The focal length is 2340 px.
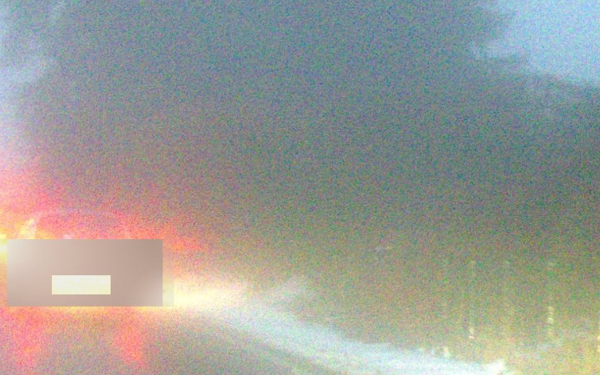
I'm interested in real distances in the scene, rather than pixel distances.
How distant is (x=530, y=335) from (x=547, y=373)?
0.90 metres

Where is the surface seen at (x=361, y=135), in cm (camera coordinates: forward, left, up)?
(3380, -89, 75)

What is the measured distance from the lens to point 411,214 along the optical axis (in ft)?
109

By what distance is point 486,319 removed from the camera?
70.6 ft

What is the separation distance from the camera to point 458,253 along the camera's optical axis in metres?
26.4

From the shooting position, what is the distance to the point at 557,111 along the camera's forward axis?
108 feet

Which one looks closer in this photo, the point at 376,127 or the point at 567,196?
the point at 567,196

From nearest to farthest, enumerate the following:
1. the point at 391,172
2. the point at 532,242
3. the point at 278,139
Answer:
the point at 532,242, the point at 391,172, the point at 278,139

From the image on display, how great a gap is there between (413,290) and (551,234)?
193cm

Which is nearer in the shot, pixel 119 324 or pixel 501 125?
pixel 119 324

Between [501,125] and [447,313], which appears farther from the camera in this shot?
[501,125]

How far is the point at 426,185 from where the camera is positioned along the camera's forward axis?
33734 mm

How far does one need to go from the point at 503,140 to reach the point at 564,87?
120 cm

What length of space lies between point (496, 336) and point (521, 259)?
9.95ft

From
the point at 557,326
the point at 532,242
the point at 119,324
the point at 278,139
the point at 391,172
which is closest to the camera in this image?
the point at 557,326

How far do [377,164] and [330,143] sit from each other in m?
2.13

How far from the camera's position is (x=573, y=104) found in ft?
108

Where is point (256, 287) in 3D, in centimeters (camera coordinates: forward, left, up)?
(3520, 66, -149)

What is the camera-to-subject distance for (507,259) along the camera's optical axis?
2279 centimetres

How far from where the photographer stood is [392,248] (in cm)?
3222

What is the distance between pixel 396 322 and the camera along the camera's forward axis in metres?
25.9

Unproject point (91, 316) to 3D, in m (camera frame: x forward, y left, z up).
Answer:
(28.65, 2.55, -1.57)

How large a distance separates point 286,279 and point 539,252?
495 inches
